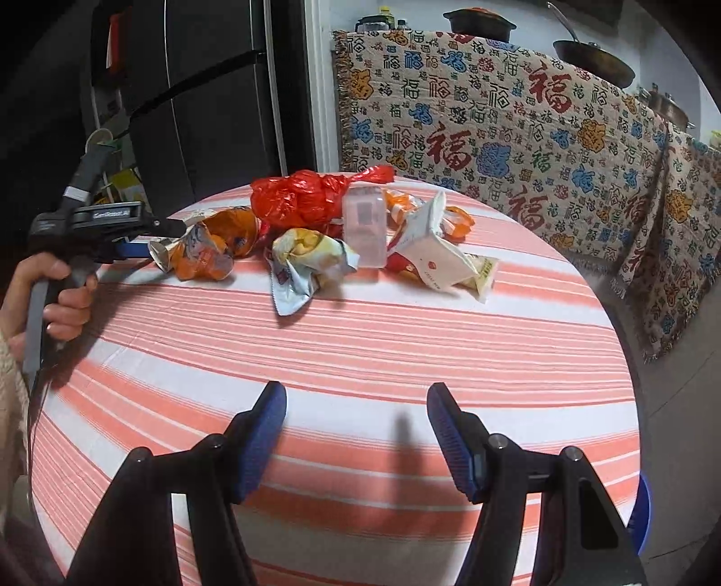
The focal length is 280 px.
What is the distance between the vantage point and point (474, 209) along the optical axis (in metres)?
0.35

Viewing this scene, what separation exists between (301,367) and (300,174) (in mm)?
153

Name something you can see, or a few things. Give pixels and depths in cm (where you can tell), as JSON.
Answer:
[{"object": "orange bag", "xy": [212, 248], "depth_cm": 19.8}, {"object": "dark fridge", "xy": [203, 90]}, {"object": "crumpled wrapper", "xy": [310, 257], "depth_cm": 18.8}, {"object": "patterned cloth", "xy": [495, 113], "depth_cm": 46.5}, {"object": "white carton", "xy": [433, 252], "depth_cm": 19.3}, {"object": "red plastic bag", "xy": [297, 200], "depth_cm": 20.2}]

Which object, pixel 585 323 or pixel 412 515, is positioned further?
pixel 585 323

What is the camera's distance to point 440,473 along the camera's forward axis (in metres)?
0.13

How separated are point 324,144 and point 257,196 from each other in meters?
0.57

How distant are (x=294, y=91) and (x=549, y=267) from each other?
2.261 ft

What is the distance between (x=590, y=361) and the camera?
166 millimetres

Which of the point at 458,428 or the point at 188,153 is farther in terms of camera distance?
the point at 188,153

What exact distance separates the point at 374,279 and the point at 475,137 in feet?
1.86

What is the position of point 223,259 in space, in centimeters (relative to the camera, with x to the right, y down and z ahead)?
(-11.0, -4.4, 21.0)

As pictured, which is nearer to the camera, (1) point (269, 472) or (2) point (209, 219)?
(1) point (269, 472)

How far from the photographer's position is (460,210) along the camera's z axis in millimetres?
271

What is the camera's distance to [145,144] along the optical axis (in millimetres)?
791

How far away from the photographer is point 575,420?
134 mm

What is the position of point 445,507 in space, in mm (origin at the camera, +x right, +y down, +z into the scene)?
(47, 101, 111)

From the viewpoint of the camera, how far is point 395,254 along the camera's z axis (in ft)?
0.72

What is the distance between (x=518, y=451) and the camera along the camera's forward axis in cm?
6.7
